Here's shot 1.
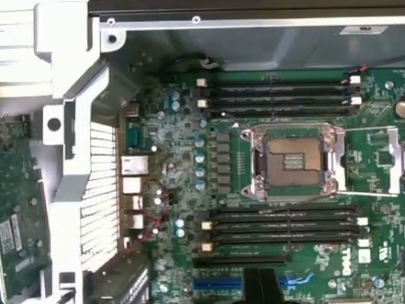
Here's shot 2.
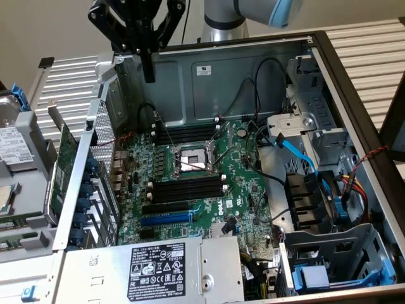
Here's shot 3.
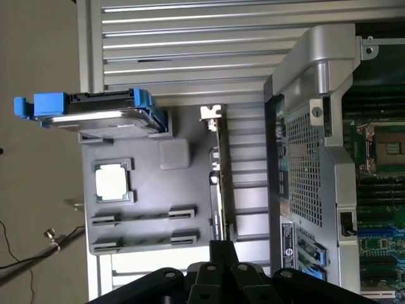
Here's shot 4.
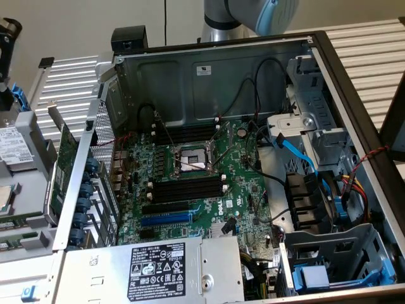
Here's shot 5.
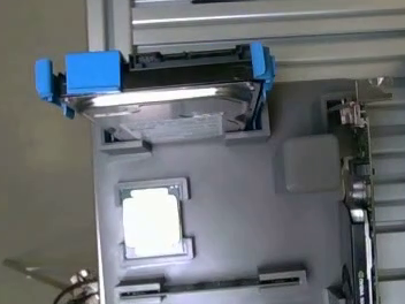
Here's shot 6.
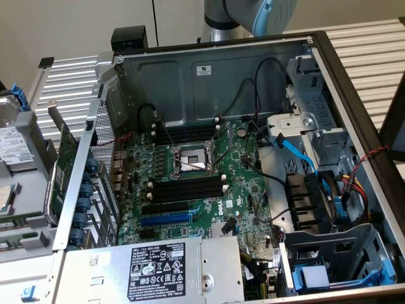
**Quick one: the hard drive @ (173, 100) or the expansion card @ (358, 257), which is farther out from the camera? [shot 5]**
expansion card

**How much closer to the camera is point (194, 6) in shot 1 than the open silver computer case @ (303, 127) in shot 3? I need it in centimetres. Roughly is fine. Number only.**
5

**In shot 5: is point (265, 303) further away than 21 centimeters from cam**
yep

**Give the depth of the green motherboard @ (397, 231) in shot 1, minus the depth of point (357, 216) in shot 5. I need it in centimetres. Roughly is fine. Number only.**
6

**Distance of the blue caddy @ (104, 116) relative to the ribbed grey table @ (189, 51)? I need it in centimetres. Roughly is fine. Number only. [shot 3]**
21

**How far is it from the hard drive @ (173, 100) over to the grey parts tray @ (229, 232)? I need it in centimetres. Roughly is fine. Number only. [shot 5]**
16

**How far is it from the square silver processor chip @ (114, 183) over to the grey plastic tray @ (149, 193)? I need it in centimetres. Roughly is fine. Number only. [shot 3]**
5

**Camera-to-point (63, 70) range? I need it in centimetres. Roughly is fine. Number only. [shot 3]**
126

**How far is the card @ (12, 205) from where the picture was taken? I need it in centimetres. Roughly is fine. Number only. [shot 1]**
32

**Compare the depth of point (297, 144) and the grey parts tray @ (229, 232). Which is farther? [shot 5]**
grey parts tray @ (229, 232)

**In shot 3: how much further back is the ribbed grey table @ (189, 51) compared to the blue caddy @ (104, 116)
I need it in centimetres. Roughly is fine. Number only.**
16

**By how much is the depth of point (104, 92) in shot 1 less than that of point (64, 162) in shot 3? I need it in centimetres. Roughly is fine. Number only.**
100

